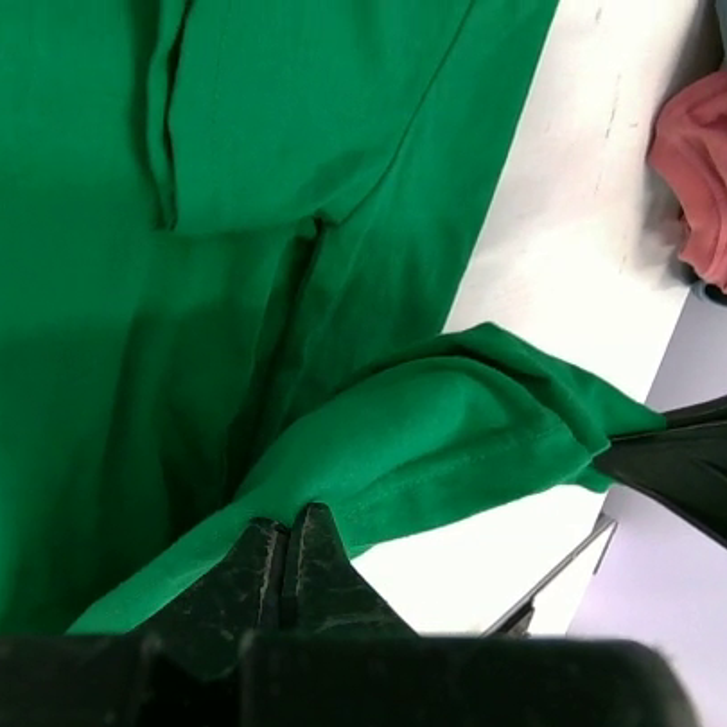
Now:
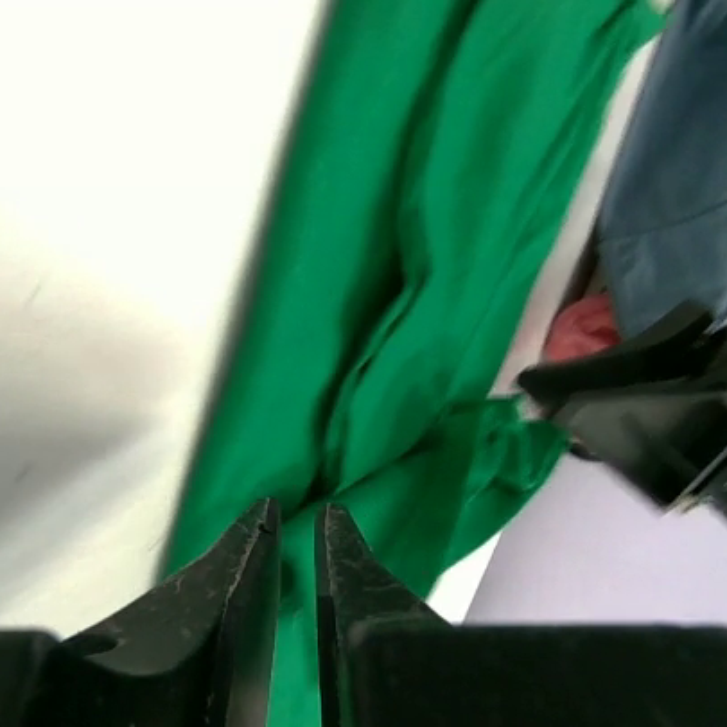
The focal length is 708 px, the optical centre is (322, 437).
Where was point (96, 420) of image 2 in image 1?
out of view
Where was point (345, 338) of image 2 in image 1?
[144, 26]
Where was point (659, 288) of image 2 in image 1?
out of view
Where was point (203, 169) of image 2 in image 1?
out of view
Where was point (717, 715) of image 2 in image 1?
on the gripper
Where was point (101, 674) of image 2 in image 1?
on the gripper
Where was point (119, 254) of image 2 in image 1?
out of view
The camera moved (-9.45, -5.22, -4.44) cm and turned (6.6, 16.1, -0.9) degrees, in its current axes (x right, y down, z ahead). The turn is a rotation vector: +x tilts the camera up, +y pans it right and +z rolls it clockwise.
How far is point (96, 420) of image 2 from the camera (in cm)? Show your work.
Same point in image 1: out of view, so can't triangulate
Estimated depth ~ 13.7 cm
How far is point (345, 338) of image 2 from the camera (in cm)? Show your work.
Same point in image 1: (144, 26)
Lens distortion: small
With the camera's turn undone = (144, 26) rotated by (-6.6, -16.1, 0.9) degrees = (-64, 85)
Disparity in x = -64 - 345 = -409 px
Pixels from centre = -64 - 322 = -386 px
Depth = (focal length * move right - pixels from centre * move ahead) / disparity = (708 * (-9.45) - (-386) * (-4.44)) / (-409) = (-6690.6 - 1713.84) / (-409) = -8404.44 / (-409) = 20.5 cm
